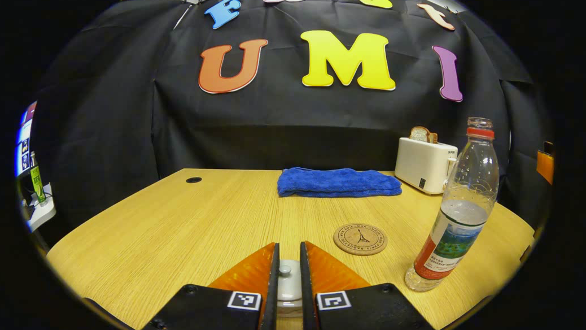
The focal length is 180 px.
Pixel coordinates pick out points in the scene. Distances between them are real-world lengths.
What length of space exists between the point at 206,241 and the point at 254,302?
22.4cm

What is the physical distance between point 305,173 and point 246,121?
297 millimetres

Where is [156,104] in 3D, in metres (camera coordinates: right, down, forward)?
(-0.625, -0.326, 0.610)

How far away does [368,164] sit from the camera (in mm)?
610

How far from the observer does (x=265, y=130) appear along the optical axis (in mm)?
607

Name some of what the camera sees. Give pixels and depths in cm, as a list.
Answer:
- white teapot lid (288, 288): 8.6 cm

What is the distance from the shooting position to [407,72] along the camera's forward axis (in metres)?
0.491

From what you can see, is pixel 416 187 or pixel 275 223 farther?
pixel 416 187

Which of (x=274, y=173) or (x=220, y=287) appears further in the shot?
(x=274, y=173)

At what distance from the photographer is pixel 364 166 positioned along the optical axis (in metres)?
0.614

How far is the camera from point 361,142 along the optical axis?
58.6cm

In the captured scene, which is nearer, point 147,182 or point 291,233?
point 291,233

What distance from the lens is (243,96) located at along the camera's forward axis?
59.8cm

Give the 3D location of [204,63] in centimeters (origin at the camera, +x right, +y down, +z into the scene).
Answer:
(-37.6, -49.9, 59.1)

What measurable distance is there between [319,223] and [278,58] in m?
0.633

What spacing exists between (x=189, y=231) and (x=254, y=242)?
0.119 meters

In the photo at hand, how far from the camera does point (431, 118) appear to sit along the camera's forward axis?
0.522 meters

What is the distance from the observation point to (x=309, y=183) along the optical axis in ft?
1.465
